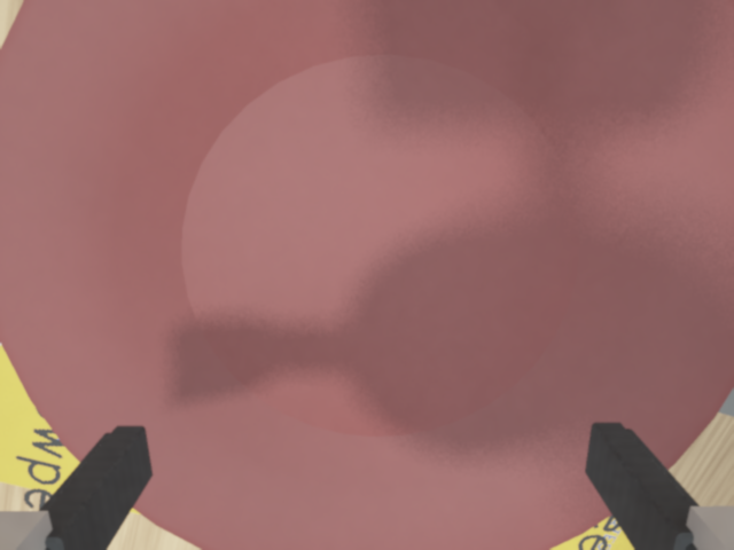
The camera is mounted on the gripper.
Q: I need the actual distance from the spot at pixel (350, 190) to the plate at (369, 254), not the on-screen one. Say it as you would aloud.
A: eighteen millimetres
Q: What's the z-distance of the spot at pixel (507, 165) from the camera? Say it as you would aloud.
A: one hundred twenty-five millimetres
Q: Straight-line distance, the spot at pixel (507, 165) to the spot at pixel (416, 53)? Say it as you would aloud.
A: thirty-six millimetres
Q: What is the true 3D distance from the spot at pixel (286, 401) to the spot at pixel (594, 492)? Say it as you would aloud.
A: ninety-four millimetres
